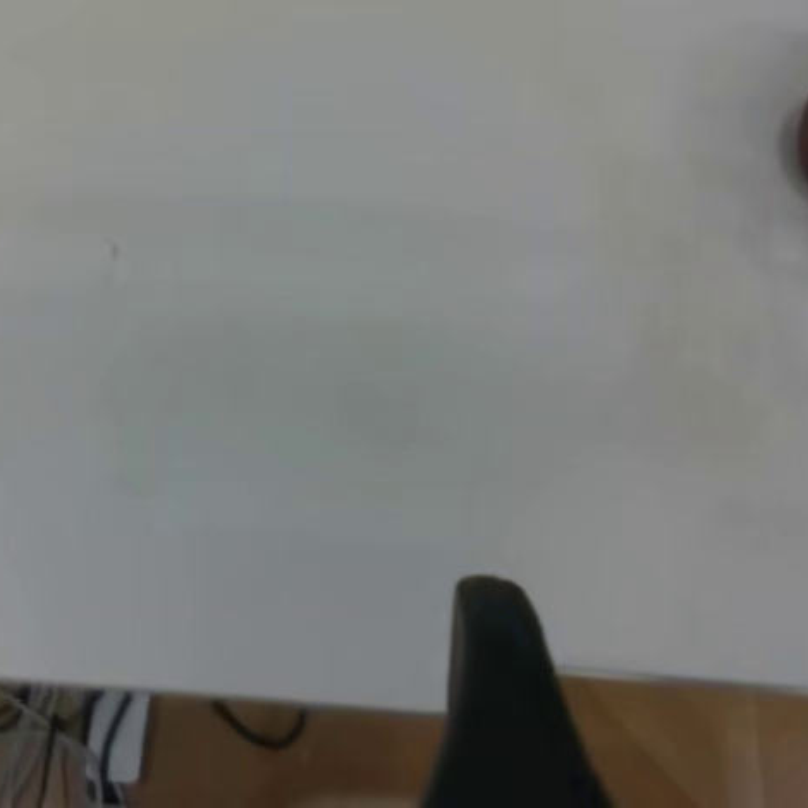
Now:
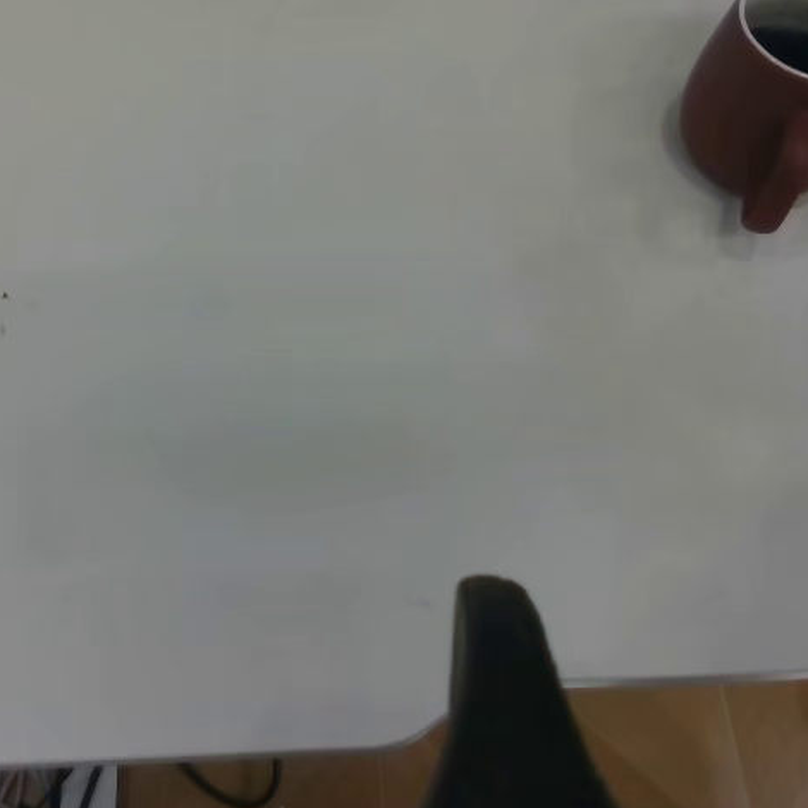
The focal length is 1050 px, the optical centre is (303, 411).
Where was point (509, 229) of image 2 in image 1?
[613, 225]
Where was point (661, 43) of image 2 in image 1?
[786, 53]
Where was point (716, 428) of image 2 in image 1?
[796, 446]
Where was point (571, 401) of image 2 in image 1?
[656, 403]
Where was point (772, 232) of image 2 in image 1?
out of view
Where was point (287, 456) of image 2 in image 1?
[372, 425]
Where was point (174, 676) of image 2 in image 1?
[245, 622]
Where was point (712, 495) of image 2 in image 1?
[785, 511]
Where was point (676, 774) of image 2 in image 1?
[694, 769]
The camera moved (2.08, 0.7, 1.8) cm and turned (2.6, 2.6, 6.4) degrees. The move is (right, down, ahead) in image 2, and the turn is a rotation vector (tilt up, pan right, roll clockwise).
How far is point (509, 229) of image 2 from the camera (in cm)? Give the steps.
Same point in image 1: (613, 225)
Lens distortion: small
With the camera's turn undone = (613, 225) rotated by (-2.6, -2.6, -6.4) degrees = (540, 246)
Disparity in x = 540 - 509 = 31 px
Pixels from centre = 540 - 303 = 237 px
Depth = (focal length * move right - pixels from centre * move ahead) / disparity = (1050 * 2.08 - 237 * 1.8) / 31 = (2184 - 426.6) / 31 = 1757.4 / 31 = 56.7 cm
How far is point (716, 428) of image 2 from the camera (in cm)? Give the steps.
Same point in image 1: (796, 446)
Lens distortion: small
With the camera's turn undone = (796, 446) rotated by (-2.6, -2.6, -6.4) degrees = (743, 441)
Disparity in x = 743 - 716 = 27 px
Pixels from centre = 743 - 303 = 440 px
Depth = (focal length * move right - pixels from centre * move ahead) / disparity = (1050 * 2.08 - 440 * 1.8) / 27 = (2184 - 792) / 27 = 1392 / 27 = 51.6 cm
